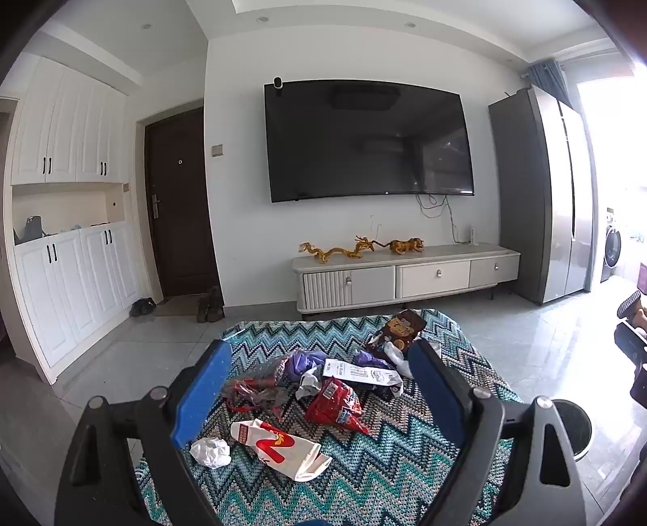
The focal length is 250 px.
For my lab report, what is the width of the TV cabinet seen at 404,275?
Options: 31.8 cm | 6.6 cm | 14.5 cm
31.8 cm
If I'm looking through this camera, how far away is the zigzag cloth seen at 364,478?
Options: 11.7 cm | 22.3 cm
22.3 cm
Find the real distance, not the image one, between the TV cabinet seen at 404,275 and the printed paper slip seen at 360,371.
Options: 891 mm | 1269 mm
1269 mm
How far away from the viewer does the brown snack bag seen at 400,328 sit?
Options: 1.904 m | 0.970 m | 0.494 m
0.494 m
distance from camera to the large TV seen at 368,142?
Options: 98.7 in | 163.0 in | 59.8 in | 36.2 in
59.8 in
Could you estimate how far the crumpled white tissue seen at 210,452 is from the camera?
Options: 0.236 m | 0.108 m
0.236 m
